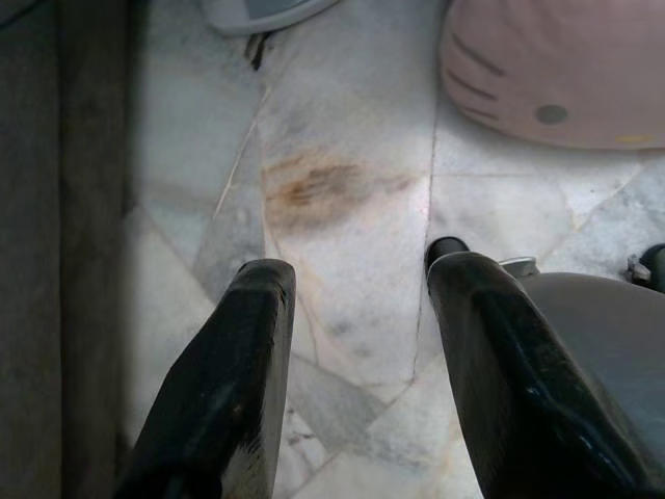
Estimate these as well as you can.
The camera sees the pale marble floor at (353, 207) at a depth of 650 millimeters.
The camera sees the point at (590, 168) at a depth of 599 millimeters.
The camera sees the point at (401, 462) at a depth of 638 millimeters.
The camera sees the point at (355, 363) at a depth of 650 millimeters.
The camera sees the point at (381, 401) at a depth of 643 millimeters.
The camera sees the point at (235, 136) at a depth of 686 millimeters.
